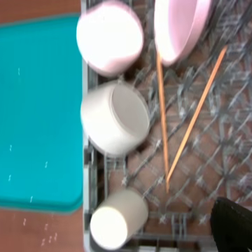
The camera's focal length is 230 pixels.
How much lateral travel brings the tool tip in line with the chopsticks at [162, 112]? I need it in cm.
11 to the right
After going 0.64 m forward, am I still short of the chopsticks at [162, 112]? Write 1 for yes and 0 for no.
0
